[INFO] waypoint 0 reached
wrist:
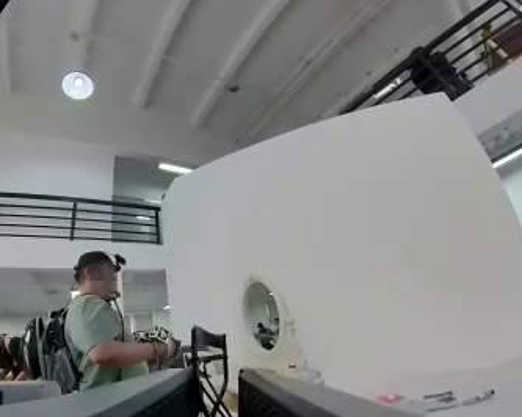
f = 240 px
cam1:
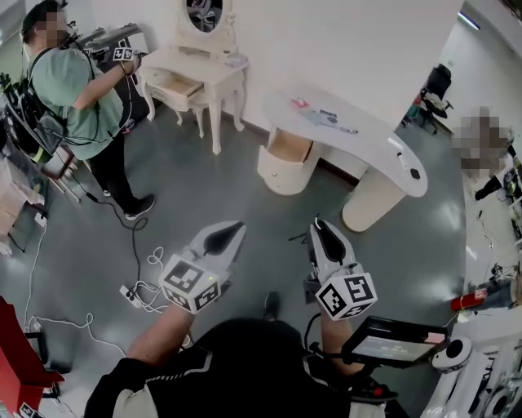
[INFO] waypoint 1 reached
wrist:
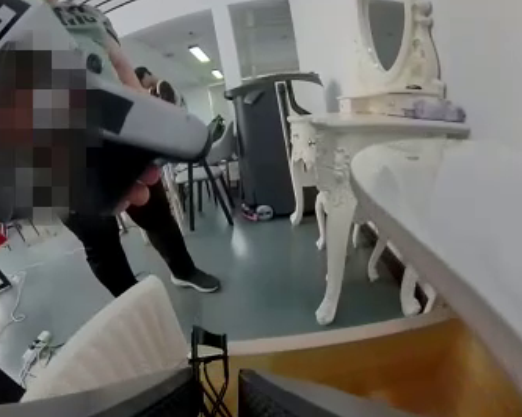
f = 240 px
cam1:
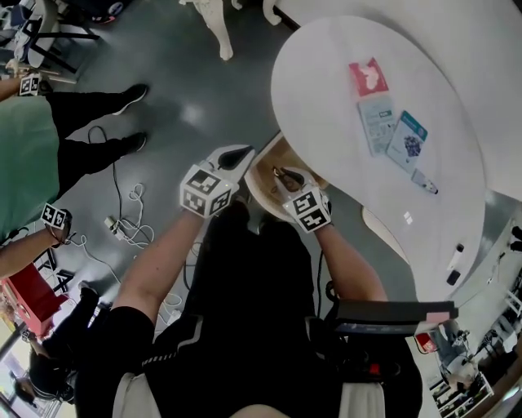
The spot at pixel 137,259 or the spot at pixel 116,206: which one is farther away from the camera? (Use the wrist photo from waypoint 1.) The spot at pixel 137,259.
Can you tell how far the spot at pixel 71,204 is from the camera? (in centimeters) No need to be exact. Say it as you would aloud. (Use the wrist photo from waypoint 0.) Three hundred thirty-four centimetres.
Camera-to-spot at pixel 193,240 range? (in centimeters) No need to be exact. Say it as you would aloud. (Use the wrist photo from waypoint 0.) Two hundred ninety-seven centimetres.
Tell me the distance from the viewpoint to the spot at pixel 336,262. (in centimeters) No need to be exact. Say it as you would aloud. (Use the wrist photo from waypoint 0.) One hundred forty-two centimetres.
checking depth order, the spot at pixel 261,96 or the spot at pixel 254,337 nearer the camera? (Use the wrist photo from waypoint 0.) The spot at pixel 254,337.
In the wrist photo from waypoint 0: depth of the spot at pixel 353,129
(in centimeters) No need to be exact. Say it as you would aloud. One hundred forty-eight centimetres.
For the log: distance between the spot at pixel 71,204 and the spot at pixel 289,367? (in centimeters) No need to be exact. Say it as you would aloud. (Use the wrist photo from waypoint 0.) Four hundred sixteen centimetres.
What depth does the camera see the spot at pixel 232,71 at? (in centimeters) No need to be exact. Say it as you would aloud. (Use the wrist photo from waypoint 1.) Two hundred ninety-seven centimetres.
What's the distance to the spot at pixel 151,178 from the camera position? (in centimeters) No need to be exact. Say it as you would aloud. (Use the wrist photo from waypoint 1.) Sixteen centimetres.
